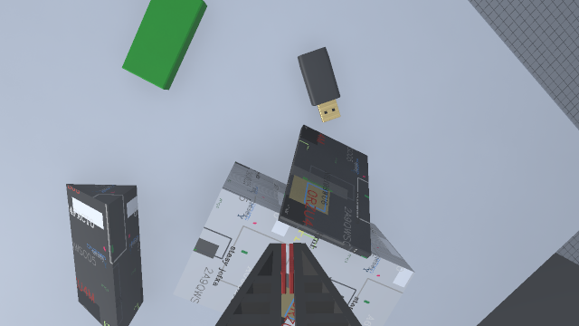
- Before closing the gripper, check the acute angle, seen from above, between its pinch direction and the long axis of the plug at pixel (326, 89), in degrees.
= 72
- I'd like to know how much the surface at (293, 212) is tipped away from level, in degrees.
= 59
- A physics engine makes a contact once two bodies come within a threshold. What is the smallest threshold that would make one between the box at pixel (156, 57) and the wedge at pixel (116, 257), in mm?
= 68
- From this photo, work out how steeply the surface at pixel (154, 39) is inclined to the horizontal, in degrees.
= 0
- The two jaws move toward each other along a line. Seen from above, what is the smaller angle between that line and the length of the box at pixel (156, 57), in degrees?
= 61
